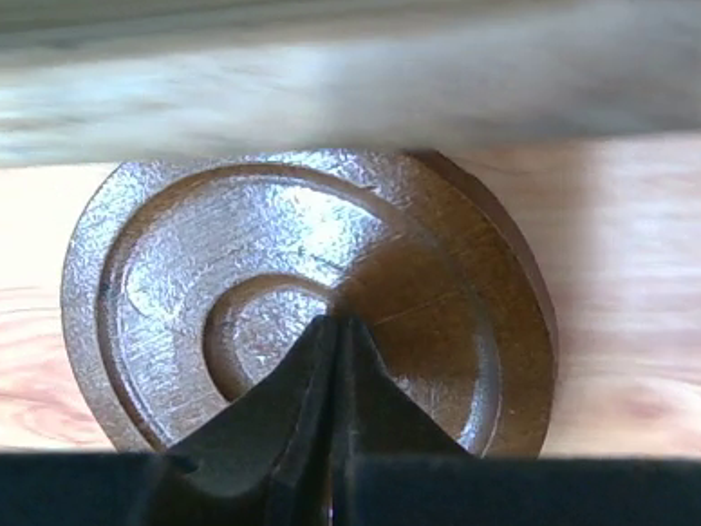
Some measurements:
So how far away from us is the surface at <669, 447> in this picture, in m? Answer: 0.147 m
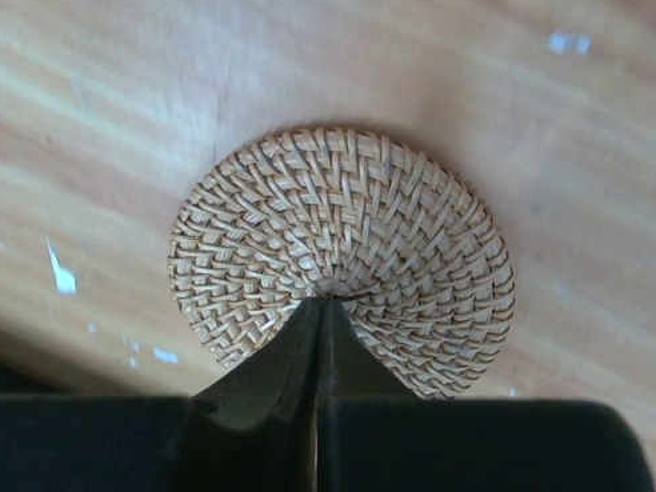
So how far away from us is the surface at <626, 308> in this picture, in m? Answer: 0.142 m
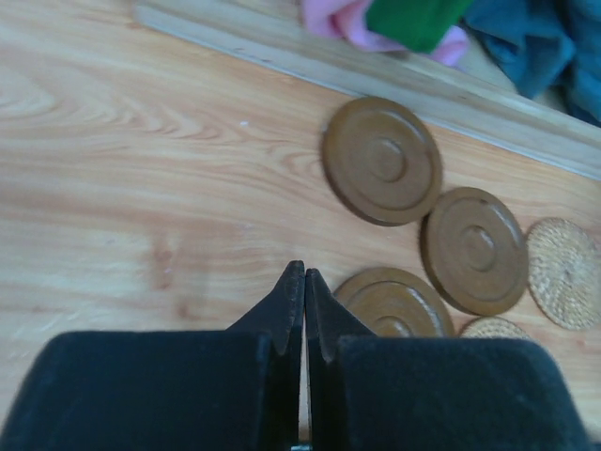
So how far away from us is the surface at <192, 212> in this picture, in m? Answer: 0.241 m
